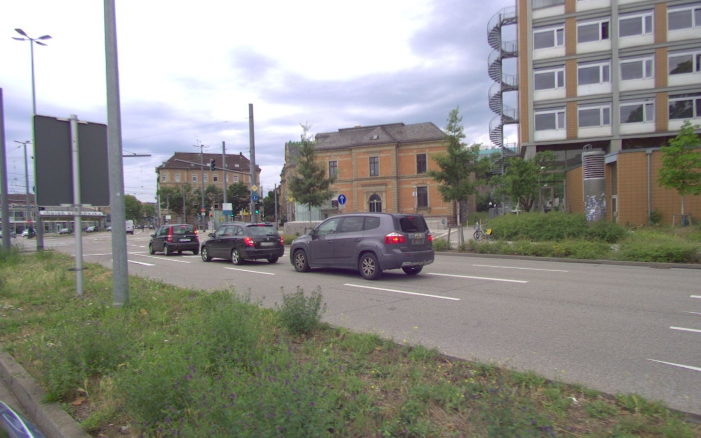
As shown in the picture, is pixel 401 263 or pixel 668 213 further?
pixel 668 213

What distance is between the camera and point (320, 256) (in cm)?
1139

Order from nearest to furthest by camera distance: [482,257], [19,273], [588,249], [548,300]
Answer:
[548,300]
[19,273]
[588,249]
[482,257]

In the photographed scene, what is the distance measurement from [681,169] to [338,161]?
41973 mm

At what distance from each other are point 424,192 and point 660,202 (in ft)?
101

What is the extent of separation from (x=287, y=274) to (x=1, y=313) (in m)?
6.44

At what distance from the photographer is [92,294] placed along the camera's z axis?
8.21 m

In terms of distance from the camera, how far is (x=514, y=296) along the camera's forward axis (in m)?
7.86

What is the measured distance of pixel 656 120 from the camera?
3470 centimetres

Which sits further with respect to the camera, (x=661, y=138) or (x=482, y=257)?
(x=661, y=138)

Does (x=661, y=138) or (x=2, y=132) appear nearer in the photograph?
(x=2, y=132)

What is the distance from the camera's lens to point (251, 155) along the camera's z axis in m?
33.9

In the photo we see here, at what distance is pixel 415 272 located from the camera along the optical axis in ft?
36.2

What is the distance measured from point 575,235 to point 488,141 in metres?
29.9

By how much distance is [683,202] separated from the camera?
24.0 metres

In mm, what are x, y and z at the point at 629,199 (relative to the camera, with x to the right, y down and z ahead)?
(16964, -1151, 25124)

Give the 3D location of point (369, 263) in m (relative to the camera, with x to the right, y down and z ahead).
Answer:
(0.46, 1.03, 10.06)

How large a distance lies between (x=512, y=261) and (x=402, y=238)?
7.91 m

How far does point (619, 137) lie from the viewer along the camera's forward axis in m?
35.4

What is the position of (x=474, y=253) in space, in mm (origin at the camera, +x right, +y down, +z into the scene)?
(5425, 1452, 18286)

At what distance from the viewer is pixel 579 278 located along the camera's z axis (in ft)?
34.7

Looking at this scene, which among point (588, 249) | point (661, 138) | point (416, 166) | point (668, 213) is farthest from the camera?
point (416, 166)

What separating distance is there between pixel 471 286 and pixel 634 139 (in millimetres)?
34416
